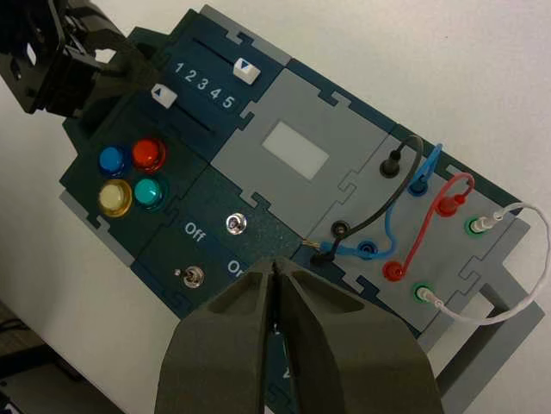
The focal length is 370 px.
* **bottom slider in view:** Yes.
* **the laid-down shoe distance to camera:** Not in the image.
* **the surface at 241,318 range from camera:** 8.5 cm.
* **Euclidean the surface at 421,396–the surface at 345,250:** 18.4 cm.
